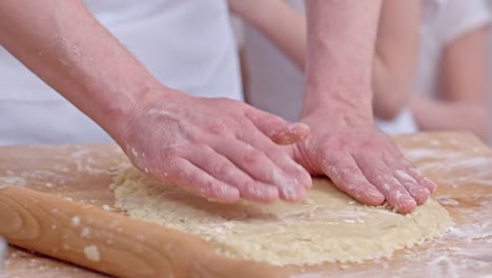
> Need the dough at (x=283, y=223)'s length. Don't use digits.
Thirty centimetres.
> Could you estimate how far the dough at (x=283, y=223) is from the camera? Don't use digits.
One hundred twenty-nine centimetres.
